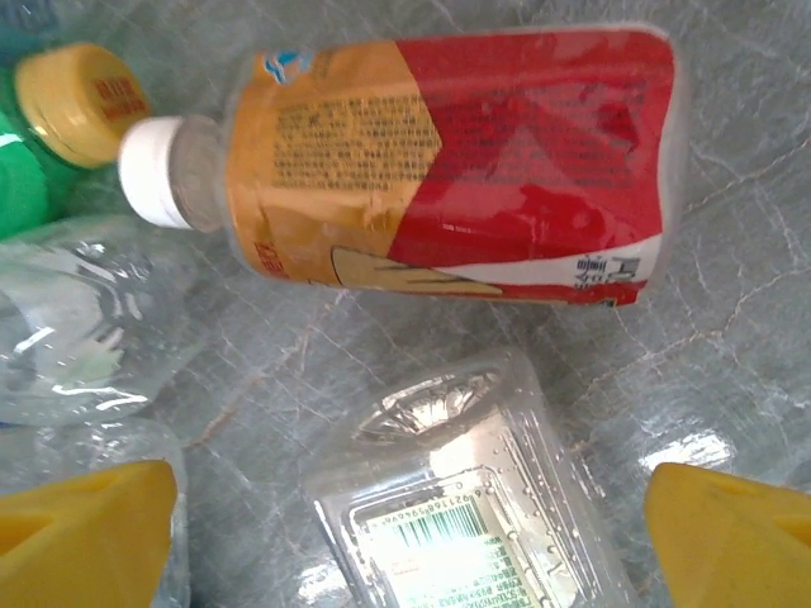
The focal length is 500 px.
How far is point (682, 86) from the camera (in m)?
0.087
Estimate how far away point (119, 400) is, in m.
0.140
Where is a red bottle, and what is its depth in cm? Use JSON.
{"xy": [507, 165], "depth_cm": 9.1}
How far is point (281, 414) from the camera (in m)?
0.171
